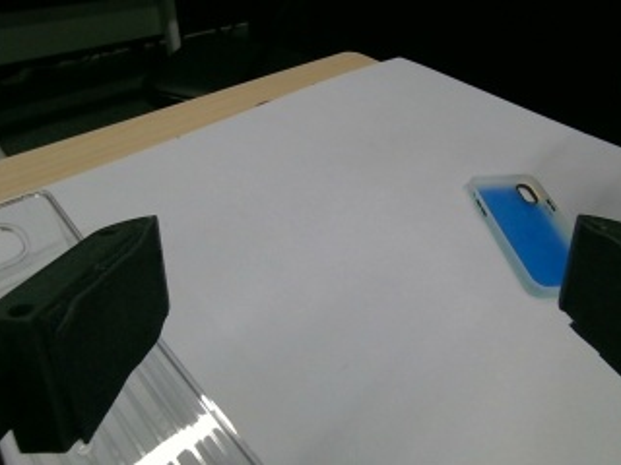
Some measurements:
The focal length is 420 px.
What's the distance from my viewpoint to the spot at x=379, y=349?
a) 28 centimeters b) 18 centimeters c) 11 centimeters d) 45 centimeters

a

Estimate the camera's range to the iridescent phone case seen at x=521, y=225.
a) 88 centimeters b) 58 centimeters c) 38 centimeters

c

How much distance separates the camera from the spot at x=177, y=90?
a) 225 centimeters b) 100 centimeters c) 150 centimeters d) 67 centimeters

b

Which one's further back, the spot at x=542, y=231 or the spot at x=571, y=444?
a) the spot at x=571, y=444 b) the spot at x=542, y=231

b

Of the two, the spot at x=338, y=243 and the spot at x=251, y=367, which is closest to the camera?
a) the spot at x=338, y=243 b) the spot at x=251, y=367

b

